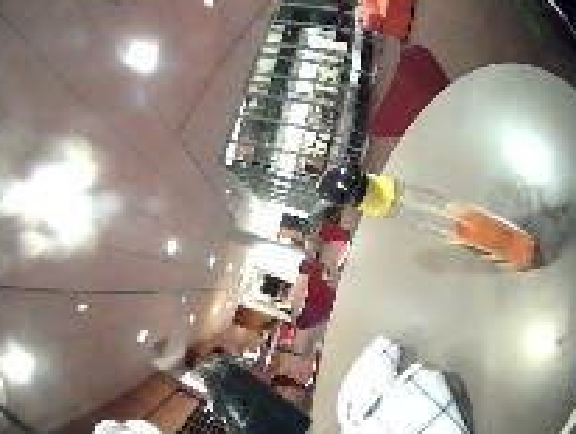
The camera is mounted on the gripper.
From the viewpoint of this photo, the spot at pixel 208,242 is 4.82 meters away.
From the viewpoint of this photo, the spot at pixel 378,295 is 0.50 meters away.
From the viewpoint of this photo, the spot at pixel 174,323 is 3.93 meters away.
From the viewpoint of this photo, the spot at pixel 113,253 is 2.12 meters away.
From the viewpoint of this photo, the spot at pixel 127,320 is 2.48 meters away.
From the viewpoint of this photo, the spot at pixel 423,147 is 0.46 meters away.
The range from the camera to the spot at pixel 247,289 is 6.61 meters.
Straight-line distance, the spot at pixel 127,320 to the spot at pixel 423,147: 3.89 meters.
